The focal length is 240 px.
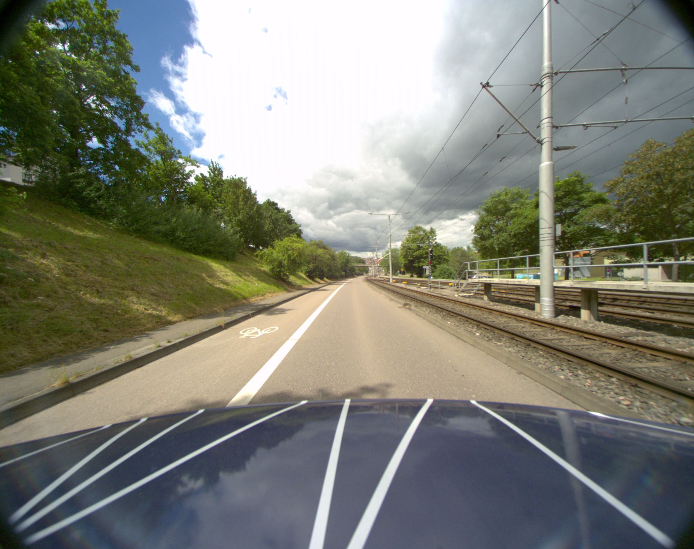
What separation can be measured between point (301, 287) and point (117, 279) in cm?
1965

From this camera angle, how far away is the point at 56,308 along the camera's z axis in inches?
225

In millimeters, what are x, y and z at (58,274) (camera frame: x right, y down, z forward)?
(-7942, -73, 6676)

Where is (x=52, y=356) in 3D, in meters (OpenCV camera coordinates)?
(-5.63, 1.51, 4.64)

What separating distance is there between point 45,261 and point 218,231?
49.9 feet

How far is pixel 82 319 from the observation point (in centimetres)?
590

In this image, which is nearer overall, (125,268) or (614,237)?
(125,268)

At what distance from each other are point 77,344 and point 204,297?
5519 millimetres

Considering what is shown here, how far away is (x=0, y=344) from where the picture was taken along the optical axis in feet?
14.1

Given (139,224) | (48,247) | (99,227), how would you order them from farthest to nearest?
(139,224)
(99,227)
(48,247)

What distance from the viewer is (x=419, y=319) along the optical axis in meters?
8.52

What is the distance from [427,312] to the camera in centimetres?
957

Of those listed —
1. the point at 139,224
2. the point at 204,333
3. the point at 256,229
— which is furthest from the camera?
the point at 256,229

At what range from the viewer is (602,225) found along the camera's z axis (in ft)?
59.5

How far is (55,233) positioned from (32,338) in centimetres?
738

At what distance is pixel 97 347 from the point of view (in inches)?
212

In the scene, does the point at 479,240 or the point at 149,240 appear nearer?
the point at 149,240

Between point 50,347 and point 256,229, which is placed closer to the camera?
point 50,347

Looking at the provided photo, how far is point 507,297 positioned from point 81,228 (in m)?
22.0

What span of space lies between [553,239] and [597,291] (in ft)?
6.35

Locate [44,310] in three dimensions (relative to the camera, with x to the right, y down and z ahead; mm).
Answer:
(-6844, 756, 5480)

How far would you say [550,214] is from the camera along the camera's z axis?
24.1 feet

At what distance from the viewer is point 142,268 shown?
981 cm
